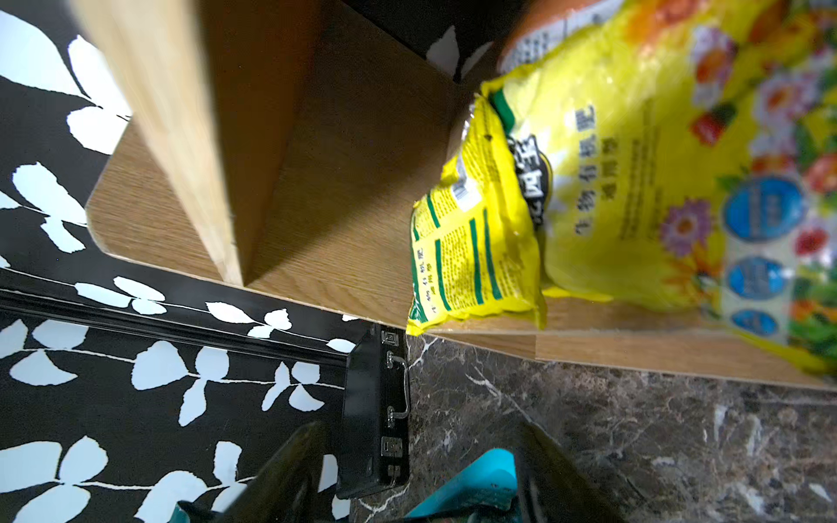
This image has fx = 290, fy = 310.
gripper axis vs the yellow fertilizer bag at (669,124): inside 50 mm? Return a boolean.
false

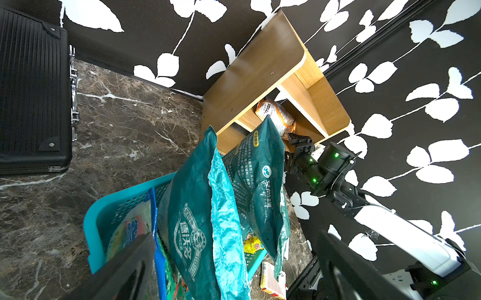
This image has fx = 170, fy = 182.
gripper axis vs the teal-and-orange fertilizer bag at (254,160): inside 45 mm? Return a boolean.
false

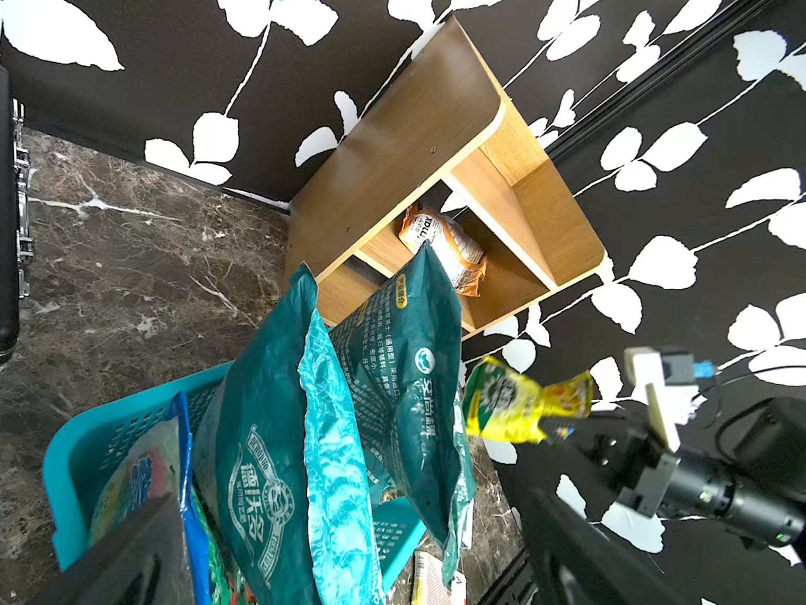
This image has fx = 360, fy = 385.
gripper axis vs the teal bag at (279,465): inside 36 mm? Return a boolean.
false

